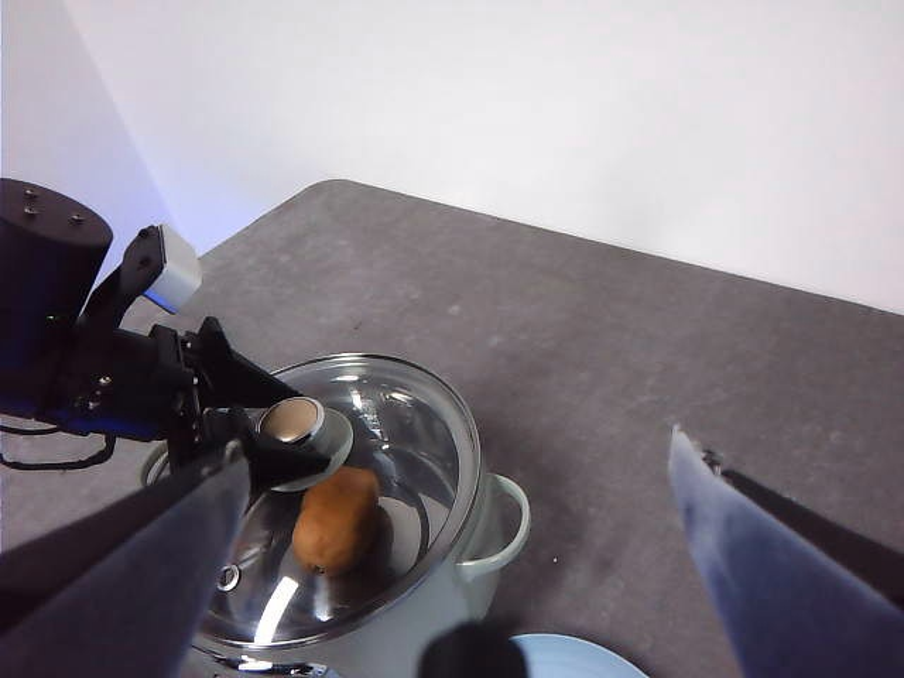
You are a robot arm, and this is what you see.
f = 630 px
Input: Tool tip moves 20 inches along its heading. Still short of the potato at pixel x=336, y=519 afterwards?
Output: No.
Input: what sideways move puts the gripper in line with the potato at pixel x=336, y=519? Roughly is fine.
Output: Left 4 inches.
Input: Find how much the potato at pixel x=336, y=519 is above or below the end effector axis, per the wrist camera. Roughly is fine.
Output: Down 9 inches.
